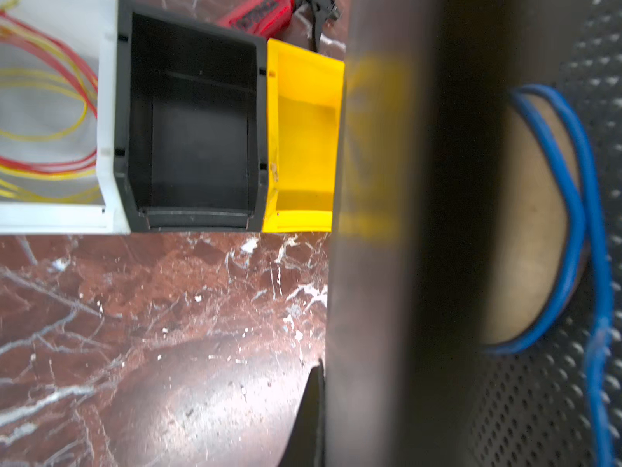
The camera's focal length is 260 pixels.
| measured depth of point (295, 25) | 36.4 cm |
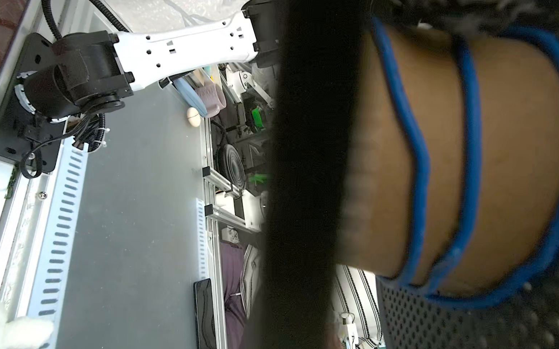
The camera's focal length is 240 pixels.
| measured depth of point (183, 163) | 67.7 cm |
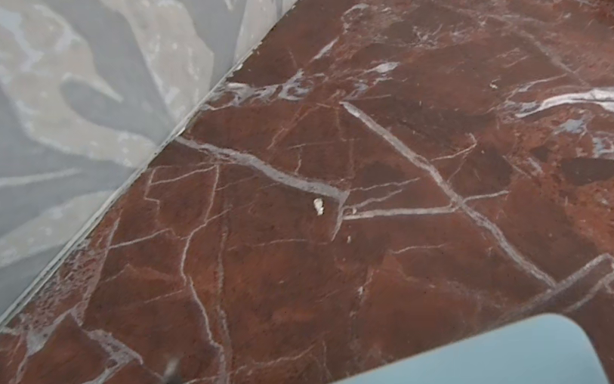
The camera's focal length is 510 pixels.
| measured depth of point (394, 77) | 27.3 cm |
